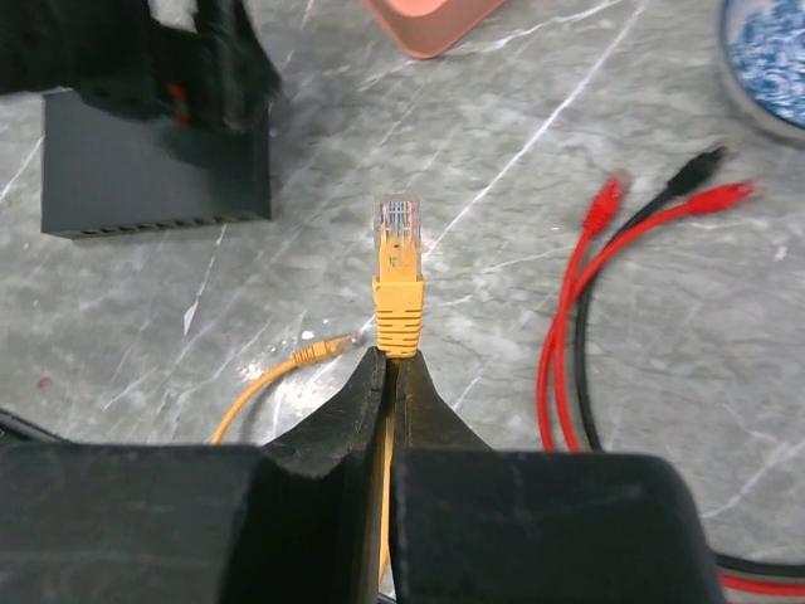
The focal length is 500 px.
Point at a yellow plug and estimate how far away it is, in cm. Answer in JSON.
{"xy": [398, 286], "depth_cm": 12.7}
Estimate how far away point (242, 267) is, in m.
0.339
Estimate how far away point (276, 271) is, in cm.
33.4
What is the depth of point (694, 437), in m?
0.285
